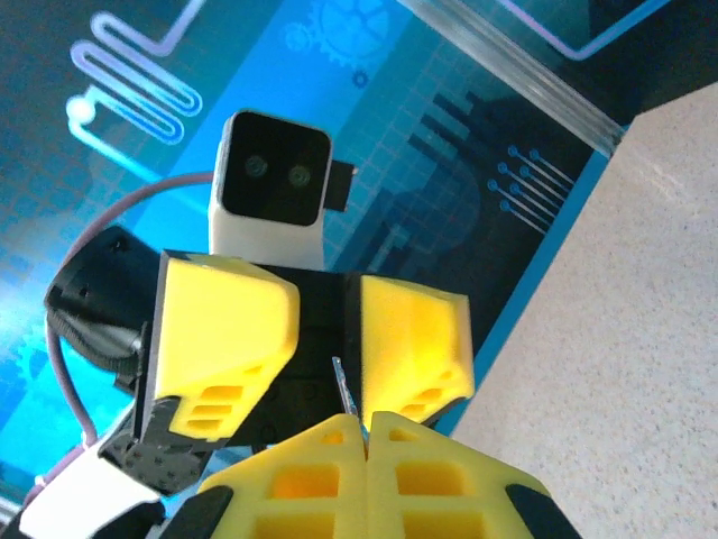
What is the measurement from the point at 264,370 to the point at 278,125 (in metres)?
0.114

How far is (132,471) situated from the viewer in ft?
0.865

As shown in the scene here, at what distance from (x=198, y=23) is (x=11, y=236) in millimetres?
441

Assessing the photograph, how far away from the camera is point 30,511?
35.7 cm

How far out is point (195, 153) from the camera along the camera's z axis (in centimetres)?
70.4

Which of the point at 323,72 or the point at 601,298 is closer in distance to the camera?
the point at 601,298

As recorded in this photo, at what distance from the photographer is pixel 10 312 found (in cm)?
66.2

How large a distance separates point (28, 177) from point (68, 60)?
192 millimetres

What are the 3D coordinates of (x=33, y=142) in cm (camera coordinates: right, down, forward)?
(-50.0, -20.1, 66.3)

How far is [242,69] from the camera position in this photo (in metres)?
0.714

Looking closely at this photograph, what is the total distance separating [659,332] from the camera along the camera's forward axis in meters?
0.455

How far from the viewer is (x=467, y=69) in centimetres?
77.7

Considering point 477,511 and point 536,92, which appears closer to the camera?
point 477,511

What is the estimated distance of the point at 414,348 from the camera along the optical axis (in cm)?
12.9

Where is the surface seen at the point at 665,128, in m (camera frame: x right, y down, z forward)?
(0.452, -0.215, 0.644)

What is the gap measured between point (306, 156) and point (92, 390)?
0.661m

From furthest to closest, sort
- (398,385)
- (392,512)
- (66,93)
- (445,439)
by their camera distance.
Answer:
(66,93)
(398,385)
(445,439)
(392,512)

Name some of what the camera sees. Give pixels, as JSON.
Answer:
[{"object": "tiny key", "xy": [341, 387]}]
